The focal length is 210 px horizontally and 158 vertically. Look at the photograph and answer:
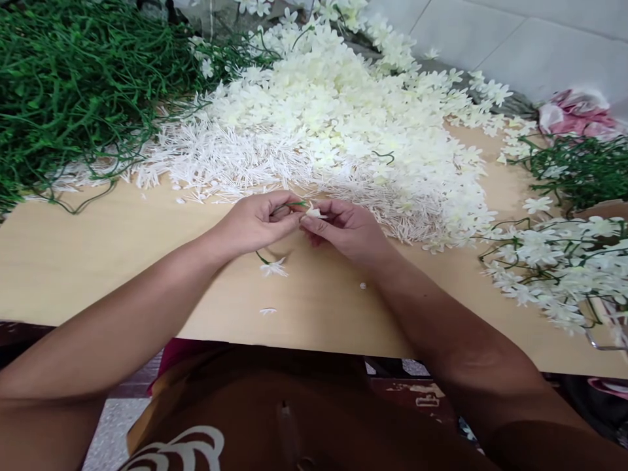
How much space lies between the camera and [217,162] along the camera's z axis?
0.832 ft

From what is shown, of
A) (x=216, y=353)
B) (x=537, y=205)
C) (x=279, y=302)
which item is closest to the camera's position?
(x=279, y=302)

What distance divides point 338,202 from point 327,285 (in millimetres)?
128

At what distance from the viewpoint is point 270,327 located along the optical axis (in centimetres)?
21.6

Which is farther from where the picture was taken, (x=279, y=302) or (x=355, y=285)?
(x=355, y=285)

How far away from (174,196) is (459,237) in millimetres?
385

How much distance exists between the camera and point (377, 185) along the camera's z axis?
1.002ft

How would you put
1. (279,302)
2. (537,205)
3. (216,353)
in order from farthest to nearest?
(537,205) → (216,353) → (279,302)

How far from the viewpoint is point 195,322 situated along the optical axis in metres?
0.200

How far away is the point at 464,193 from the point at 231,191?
33.8 centimetres

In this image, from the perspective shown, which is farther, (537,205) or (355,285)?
(537,205)

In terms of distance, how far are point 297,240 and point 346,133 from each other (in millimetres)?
228

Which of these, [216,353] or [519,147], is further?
[519,147]

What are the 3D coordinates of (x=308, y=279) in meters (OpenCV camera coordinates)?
(-0.008, 0.070, 0.246)

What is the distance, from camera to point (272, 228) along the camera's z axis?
0.182 m

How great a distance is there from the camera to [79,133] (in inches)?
7.34

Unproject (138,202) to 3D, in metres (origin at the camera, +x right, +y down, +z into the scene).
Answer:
(-0.213, -0.054, 0.223)

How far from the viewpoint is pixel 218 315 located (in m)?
0.208

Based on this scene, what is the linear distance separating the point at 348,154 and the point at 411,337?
0.296 m

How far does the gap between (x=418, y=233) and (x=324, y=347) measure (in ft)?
0.732

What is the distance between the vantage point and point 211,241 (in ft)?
0.568

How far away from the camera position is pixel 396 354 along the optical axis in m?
0.234

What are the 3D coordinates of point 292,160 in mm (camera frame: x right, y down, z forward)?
(-31, -138, 288)
